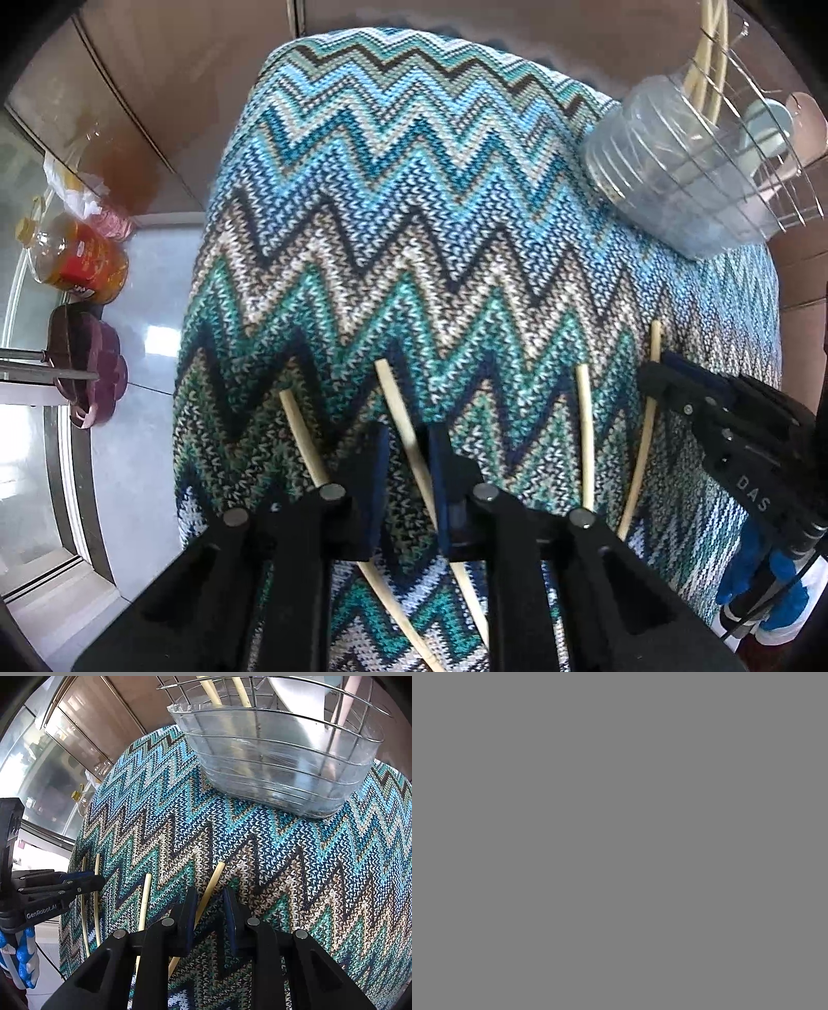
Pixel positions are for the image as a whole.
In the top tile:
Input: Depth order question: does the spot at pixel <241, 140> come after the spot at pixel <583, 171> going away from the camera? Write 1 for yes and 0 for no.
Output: 0
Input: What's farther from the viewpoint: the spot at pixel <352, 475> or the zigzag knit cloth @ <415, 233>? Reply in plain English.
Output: Depth comparison of the spot at pixel <352, 475> and the zigzag knit cloth @ <415, 233>: the farther is the zigzag knit cloth @ <415, 233>.
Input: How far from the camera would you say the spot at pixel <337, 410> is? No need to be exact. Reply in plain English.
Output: The spot at pixel <337, 410> has a depth from the camera of 124 millimetres.
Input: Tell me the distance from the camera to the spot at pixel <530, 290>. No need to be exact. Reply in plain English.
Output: The distance between the lens and the spot at pixel <530, 290> is 141 millimetres.
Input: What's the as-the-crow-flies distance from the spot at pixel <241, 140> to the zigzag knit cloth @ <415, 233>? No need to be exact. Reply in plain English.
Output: distance from the spot at pixel <241, 140> to the zigzag knit cloth @ <415, 233> is roughly 105 millimetres
